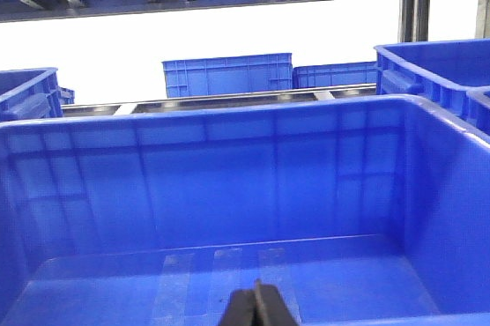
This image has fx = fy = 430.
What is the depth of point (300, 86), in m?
1.645
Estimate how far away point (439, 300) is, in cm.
37.0
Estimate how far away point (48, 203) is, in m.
0.457
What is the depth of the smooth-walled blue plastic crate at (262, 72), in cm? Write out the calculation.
Actual size ≈ 39.4 cm
Opposite edges: (166, 79), (292, 71)
Size in pixels = √((292 − 166)² + (79 − 71)²) = 126 px
Depth = focal length × actual size / size in pixels = 430 × 39.4 / 126 = 134.5 cm
